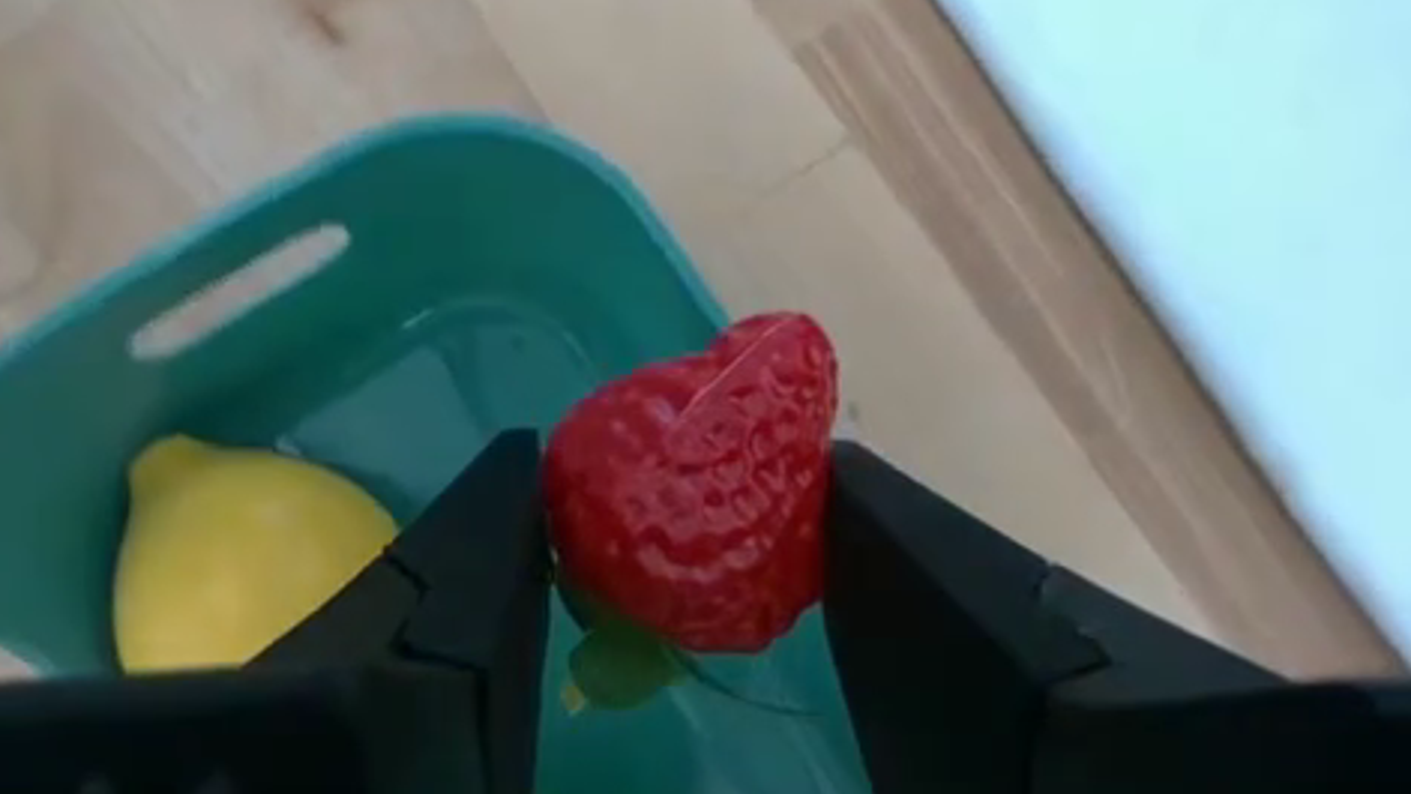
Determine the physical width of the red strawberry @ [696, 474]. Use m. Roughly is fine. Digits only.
0.03

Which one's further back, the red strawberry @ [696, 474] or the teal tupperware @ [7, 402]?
teal tupperware

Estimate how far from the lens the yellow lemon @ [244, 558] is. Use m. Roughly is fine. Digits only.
0.13

